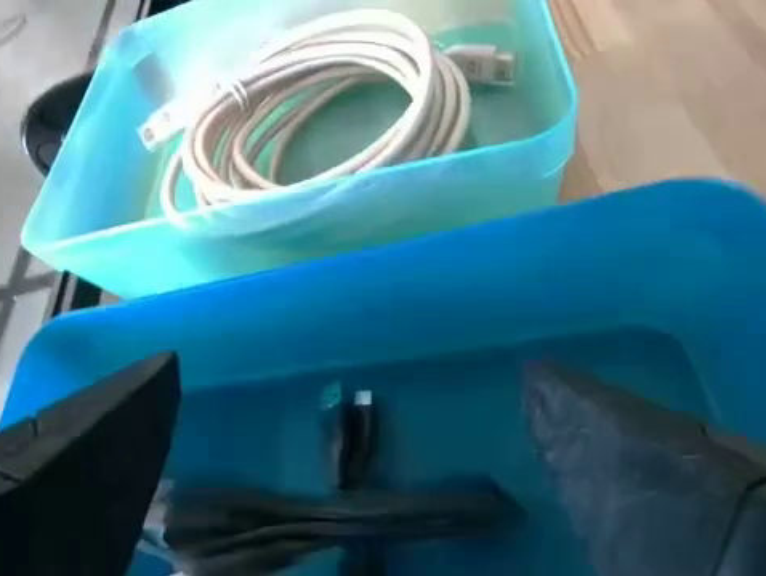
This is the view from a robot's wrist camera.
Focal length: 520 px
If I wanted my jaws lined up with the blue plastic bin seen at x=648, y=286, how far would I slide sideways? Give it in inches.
Around 4 in to the right.
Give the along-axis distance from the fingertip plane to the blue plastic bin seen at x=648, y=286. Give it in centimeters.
7 cm or so.
